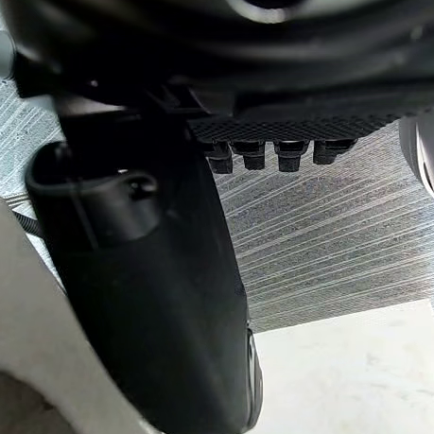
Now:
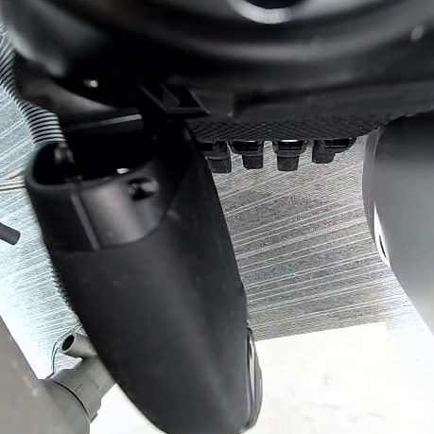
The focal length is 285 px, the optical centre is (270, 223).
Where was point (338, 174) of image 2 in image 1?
[368, 148]
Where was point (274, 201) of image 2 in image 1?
[303, 184]
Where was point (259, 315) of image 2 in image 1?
[296, 299]
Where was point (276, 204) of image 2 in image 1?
[305, 187]
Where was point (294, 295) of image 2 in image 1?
[331, 277]
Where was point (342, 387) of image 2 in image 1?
[388, 366]
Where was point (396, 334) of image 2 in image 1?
out of view
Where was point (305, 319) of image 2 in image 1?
[344, 300]
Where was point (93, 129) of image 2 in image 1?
on the gripper
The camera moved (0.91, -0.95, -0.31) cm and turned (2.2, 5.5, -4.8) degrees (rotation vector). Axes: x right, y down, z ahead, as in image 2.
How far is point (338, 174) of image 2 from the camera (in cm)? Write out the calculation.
Match in image 1: (368, 148)
Lens distortion: small
Without the rotation = (368, 148) rotated by (-2.2, -5.5, 4.8) degrees = (343, 169)
Disparity in x = 343 − 338 = 5 px, too small to triangulate
Estimated depth ≈ 63.0 cm
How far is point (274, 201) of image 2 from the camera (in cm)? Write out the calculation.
Match in image 1: (303, 184)
Lens distortion: small
Without the rotation = (303, 184) rotated by (-2.2, -5.5, 4.8) degrees = (278, 197)
Disparity in x = 278 − 274 = 4 px, too small to triangulate
Estimated depth ≈ 67.3 cm
